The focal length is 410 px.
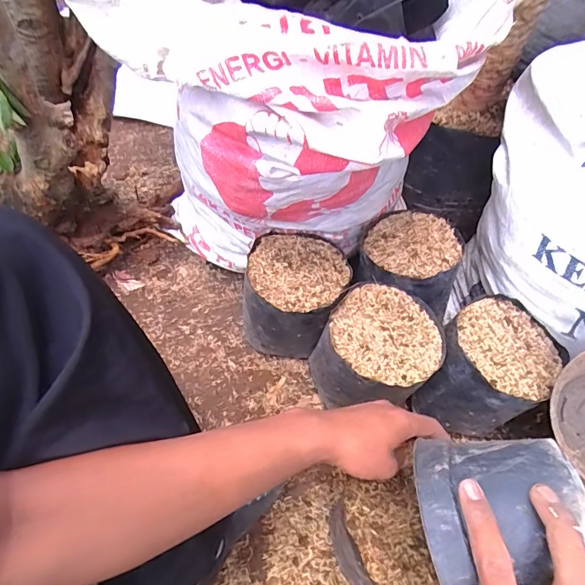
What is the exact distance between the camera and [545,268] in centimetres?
55.4

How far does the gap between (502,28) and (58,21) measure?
0.601 metres

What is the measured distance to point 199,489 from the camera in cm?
31.5

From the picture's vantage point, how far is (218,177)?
54.1 centimetres

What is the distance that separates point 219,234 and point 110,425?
49.0 cm

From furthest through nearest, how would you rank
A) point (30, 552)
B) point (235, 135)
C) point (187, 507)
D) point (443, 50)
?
point (235, 135), point (443, 50), point (187, 507), point (30, 552)

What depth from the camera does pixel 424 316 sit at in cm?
59.6

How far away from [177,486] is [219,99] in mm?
368

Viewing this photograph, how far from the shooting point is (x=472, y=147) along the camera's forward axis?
2.398 feet

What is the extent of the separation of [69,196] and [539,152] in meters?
0.727

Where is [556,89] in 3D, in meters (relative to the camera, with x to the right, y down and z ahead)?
(0.351, -0.271, 0.552)

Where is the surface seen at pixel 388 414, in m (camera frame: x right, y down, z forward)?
(0.095, 0.120, 0.407)

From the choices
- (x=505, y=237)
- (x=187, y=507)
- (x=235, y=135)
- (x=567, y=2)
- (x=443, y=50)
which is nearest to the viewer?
(x=187, y=507)

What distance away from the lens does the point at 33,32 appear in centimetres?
59.1

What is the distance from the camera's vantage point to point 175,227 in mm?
888

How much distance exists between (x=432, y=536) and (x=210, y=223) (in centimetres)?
62.8

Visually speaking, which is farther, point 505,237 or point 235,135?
point 505,237

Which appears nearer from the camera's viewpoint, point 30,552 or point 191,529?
point 30,552

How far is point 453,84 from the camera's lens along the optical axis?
44.3 cm

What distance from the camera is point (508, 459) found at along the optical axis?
0.301 meters

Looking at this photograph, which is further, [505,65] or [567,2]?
[567,2]

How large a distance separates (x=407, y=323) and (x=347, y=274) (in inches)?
4.58

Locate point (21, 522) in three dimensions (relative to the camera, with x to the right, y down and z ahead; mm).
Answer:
(-171, 145, 262)
